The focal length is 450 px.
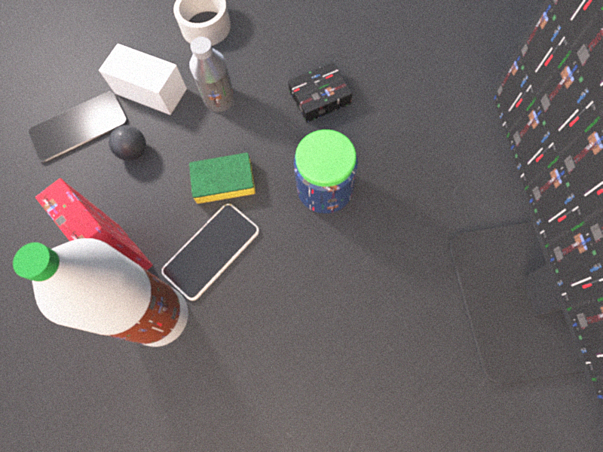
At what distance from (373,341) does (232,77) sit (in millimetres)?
509

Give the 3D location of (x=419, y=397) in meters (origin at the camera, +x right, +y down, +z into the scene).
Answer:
(0.160, 0.233, 0.615)

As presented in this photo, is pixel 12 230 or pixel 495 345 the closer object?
pixel 495 345

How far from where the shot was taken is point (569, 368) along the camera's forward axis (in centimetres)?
61.0

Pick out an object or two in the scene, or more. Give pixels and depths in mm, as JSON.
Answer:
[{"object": "phone", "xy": [77, 126], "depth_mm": 772}, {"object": "box", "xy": [319, 92], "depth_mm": 750}, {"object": "bottle", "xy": [211, 75], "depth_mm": 694}, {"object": "ball", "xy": [127, 142], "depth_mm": 708}]

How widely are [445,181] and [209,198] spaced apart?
375 millimetres

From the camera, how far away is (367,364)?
63.1 cm

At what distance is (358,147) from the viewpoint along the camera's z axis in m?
0.747

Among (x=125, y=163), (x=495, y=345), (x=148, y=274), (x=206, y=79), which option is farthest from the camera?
(x=125, y=163)

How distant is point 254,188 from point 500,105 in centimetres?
37.5

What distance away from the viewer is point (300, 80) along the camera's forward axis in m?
0.760

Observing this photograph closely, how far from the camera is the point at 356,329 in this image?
648 millimetres

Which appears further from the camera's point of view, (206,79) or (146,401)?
(206,79)

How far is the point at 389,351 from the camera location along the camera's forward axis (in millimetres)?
636

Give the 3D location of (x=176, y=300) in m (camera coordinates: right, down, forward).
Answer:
(-0.170, 0.102, 0.614)

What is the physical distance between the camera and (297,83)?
0.758 metres

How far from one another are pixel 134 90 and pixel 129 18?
0.204 meters

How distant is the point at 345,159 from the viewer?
616mm
